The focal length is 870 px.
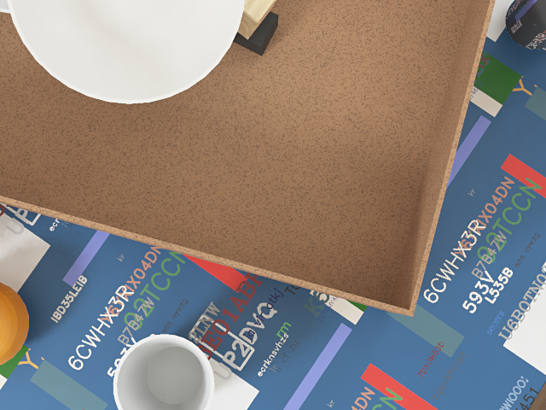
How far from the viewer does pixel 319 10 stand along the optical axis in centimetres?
81.5

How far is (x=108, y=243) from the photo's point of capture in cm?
79.6

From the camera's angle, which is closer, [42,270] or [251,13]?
[251,13]

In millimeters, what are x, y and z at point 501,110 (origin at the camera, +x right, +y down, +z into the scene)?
(212, -88, 809)

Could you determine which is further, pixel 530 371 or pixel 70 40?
pixel 530 371

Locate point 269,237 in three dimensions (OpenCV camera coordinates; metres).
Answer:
(-0.004, 0.029, 0.794)

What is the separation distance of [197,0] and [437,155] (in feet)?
0.801

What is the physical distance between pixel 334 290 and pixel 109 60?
271mm

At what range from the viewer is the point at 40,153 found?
2.628 feet

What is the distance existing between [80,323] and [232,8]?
312 millimetres

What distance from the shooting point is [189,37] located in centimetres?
74.1

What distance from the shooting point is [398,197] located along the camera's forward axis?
798 millimetres

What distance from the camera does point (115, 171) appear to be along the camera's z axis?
80.0cm

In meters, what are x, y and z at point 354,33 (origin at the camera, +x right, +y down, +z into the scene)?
(0.076, -0.160, 0.813)

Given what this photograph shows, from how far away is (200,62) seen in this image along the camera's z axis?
0.722m

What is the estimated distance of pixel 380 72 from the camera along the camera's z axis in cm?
80.9

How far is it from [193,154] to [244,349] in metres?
0.184

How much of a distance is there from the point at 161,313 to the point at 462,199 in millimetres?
295

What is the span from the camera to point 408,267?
29.02 inches

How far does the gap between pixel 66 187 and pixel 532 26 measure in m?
0.440
